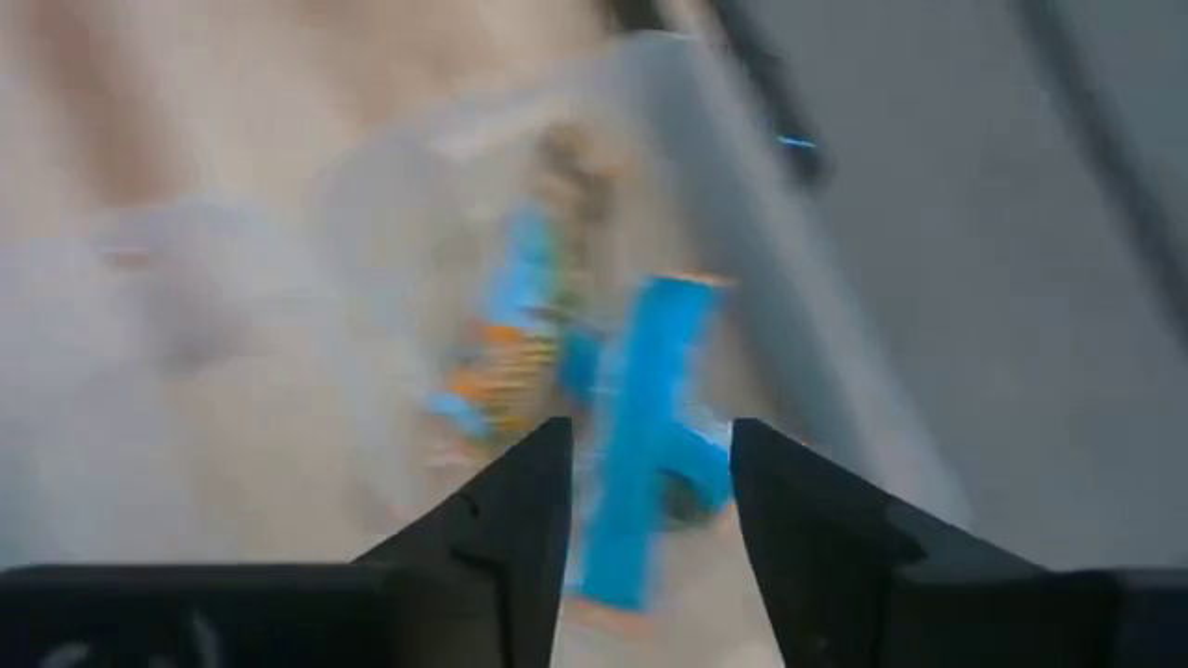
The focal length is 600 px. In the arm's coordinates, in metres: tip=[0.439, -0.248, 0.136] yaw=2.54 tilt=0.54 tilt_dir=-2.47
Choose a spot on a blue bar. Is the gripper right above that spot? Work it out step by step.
Blue bar: at (639, 436)
Going straight down, the gripper lands at: (559, 433)
Offset right in the image ≈ 0.023 m
Offset up in the image ≈ -0.001 m
Image right, in the arm's axes = (cos(yaw), sin(yaw)) = (cos(2.54), sin(2.54)) = (-0.824, 0.566)
Image up, in the arm's axes = (-sin(yaw), cos(yaw)) = (-0.566, -0.824)
Move = offset right · image right + offset up · image up = 0.023 · (-0.824, 0.566) + (-0.001) · (-0.566, -0.824) = (-0.018, 0.014) m
New position = tip + move = (0.439, -0.248) + (-0.018, 0.014) = (0.421, -0.234) m
Length of the move = √((-0.018)² + 0.014²) = 0.023 m
Lined up (within 0.02 m)? 0.023 ≥ 0.02, so no
